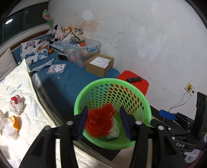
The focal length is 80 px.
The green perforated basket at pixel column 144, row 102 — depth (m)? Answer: 0.278
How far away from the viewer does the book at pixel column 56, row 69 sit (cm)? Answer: 75.8
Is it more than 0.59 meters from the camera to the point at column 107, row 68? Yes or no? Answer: Yes
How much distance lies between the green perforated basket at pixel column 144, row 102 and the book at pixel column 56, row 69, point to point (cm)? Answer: 87.7
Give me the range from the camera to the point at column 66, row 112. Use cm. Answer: 48.5
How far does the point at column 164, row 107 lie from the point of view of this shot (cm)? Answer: 73.3
